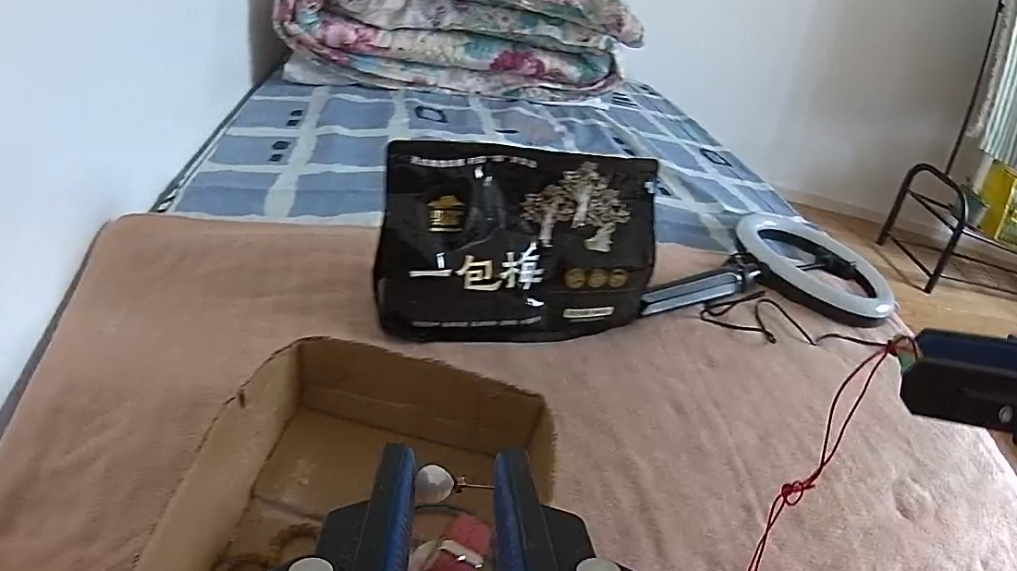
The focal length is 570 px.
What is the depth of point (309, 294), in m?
0.485
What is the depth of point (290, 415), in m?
0.361
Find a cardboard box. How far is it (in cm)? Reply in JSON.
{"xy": [290, 451], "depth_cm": 34.2}
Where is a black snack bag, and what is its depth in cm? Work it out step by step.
Position in the image: (501, 242)
Opposite edges: (511, 340), (519, 147)
Size in the image = √((519 - 511)² + (340 - 147)²) = 193 px
Real size ≈ 15.8 cm
Distance from the camera = focal length · real size / size in the image = 570 · 15.8 / 193 = 46.7 cm
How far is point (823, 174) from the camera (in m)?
1.781
